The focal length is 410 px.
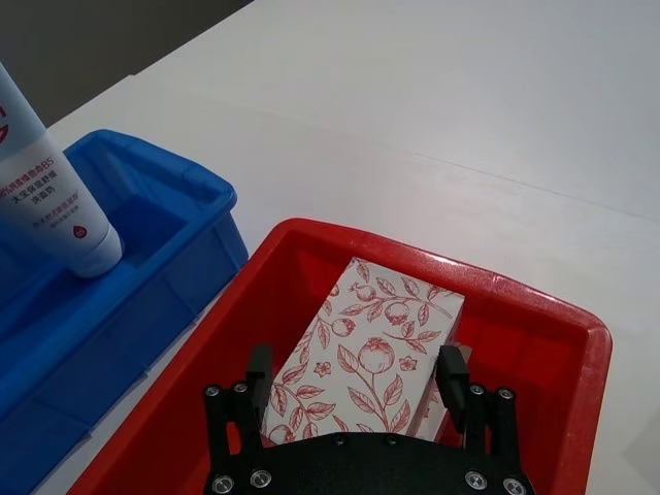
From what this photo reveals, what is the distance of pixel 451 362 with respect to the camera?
16.1cm

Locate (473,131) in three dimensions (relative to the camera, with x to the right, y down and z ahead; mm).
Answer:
(141, -118, 403)

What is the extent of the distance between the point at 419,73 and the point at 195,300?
1.176 feet

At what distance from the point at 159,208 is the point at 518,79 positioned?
401 mm

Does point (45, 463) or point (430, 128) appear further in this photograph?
point (430, 128)

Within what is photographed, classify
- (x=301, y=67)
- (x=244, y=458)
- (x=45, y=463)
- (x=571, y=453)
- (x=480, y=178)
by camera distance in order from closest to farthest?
(x=244, y=458)
(x=571, y=453)
(x=45, y=463)
(x=480, y=178)
(x=301, y=67)

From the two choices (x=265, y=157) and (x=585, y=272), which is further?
(x=265, y=157)

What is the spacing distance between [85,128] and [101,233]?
27.3 cm

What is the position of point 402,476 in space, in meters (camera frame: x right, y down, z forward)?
(0.018, 0.059, 0.104)

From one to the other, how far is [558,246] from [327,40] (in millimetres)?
407

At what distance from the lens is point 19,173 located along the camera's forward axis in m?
0.260

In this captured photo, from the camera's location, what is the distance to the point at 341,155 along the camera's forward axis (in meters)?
0.411

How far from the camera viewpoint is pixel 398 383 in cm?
17.6

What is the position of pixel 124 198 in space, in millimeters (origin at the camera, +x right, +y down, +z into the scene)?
(-203, -50, 395)

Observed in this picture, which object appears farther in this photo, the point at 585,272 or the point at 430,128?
the point at 430,128

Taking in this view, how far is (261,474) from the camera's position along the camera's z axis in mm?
105

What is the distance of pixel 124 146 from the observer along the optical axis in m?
0.345

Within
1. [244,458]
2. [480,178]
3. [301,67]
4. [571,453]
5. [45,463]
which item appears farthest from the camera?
[301,67]

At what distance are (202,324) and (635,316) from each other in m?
0.289

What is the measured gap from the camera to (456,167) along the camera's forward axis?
0.377 meters

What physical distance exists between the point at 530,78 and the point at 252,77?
0.336m

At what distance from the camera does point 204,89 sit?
0.535 metres

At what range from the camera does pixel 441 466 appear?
10.7cm
